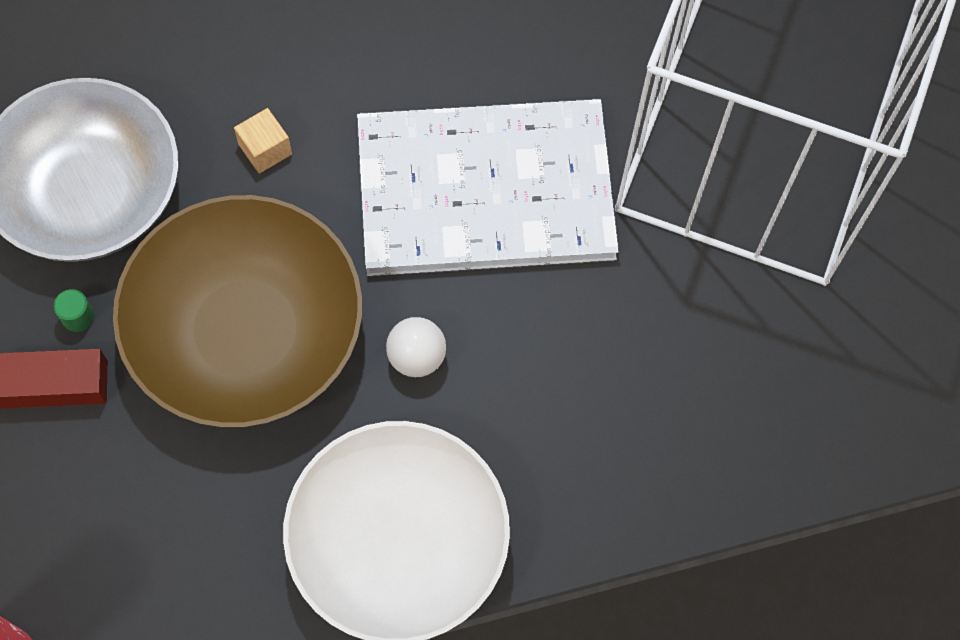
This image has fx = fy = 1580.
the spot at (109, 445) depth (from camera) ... 1043 millimeters.
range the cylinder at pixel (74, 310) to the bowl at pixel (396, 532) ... 261 millimeters.
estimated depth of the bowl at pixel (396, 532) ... 1021 millimeters.
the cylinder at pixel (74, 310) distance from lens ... 1048 millimeters.
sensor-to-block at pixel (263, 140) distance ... 1092 millimeters.
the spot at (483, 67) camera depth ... 1146 millimeters.
